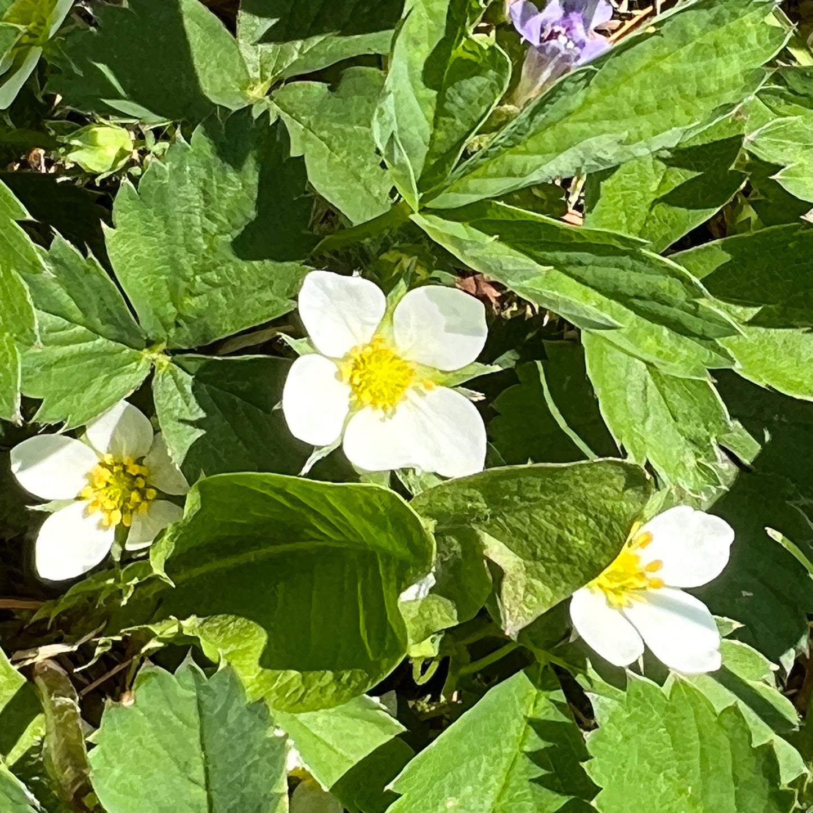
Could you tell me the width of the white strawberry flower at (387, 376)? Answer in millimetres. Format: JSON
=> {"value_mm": 20}
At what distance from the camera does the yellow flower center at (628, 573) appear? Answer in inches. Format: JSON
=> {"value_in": 6.1}
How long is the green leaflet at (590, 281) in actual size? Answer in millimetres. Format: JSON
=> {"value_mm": 32}
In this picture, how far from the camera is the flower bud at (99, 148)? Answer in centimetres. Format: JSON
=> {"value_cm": 15.1}
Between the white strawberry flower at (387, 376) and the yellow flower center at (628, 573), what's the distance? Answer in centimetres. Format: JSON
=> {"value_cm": 3.2}
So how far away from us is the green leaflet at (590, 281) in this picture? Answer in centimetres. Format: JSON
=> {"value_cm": 14.3}
